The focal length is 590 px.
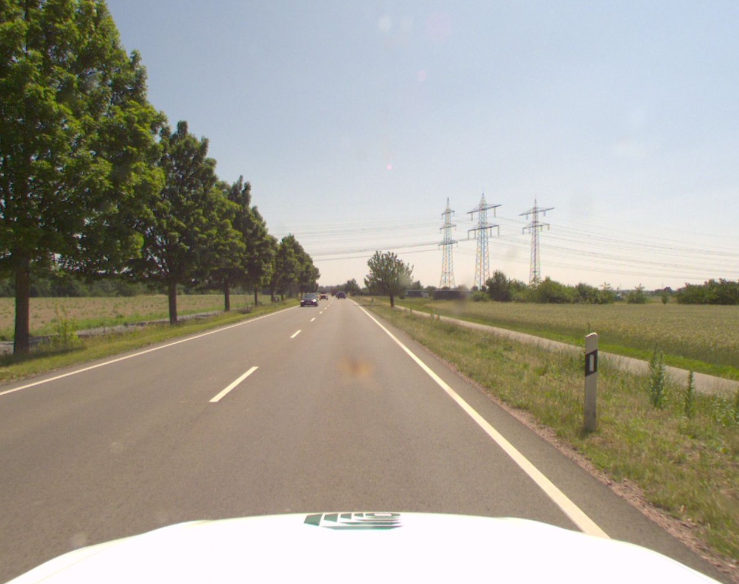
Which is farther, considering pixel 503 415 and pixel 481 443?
pixel 503 415

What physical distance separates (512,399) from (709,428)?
92.2 inches

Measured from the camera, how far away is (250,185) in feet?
155

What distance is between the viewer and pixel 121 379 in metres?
10.7

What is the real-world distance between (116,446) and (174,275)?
2622cm

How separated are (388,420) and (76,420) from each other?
3811 mm

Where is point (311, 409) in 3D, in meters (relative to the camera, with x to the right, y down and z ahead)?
(-0.79, 1.53, 7.73)

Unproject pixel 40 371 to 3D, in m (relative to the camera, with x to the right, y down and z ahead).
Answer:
(-6.95, 1.65, 12.12)

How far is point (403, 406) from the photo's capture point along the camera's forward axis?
26.1ft

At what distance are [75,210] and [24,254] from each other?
224cm

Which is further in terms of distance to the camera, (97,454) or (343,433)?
(343,433)

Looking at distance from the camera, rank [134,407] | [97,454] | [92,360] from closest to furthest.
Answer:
[97,454] → [134,407] → [92,360]

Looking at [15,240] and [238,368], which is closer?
[238,368]

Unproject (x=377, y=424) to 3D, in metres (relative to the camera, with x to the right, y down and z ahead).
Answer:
(0.07, 1.51, 6.82)

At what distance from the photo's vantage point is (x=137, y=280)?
108ft

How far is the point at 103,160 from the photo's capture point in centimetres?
1517

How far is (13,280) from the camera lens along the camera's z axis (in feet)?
54.6

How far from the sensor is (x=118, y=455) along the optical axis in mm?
5573

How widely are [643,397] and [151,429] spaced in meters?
7.00

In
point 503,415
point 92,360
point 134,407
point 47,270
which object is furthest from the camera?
point 47,270

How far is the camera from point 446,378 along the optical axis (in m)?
10.3

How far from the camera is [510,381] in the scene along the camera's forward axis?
9.80 m

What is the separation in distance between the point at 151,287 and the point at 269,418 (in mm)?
28823
